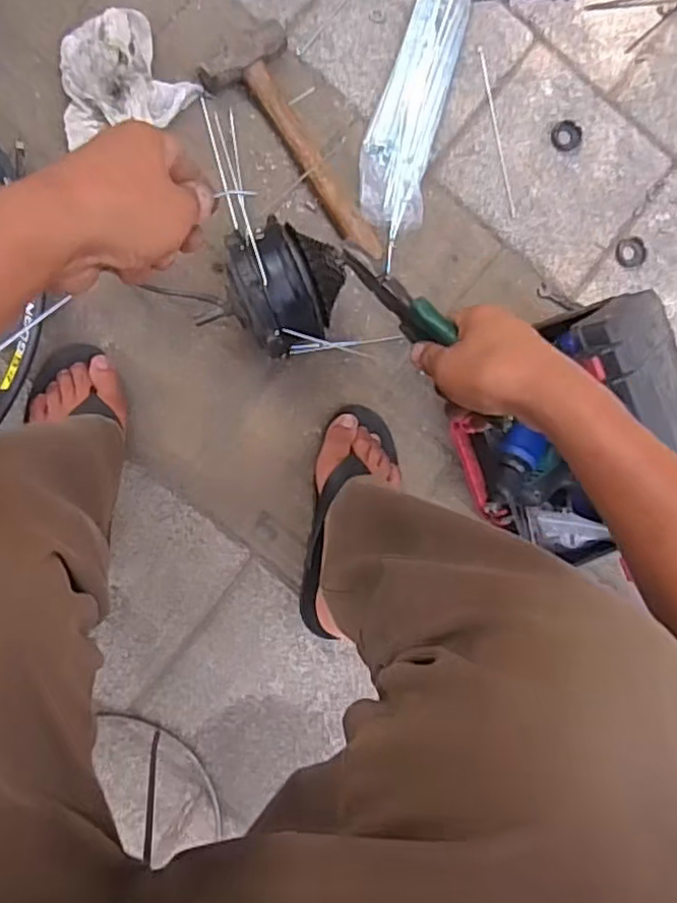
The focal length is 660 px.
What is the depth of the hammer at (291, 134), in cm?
79.3
